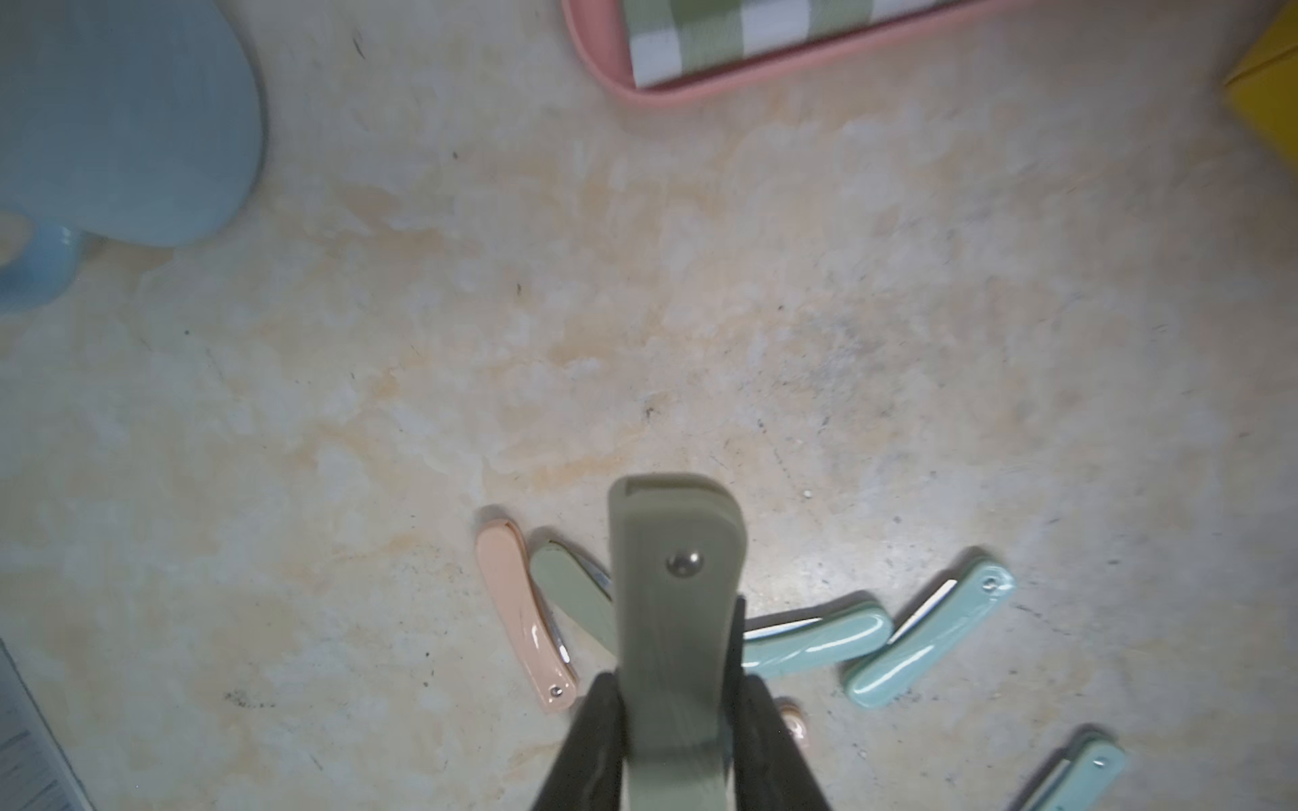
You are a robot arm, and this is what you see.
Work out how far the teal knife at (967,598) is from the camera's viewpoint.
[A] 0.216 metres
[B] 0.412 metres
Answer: A
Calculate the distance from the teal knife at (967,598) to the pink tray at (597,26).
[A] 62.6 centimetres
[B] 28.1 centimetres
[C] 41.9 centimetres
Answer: B
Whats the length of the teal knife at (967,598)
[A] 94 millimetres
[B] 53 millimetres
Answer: A
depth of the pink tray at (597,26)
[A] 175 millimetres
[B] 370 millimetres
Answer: A
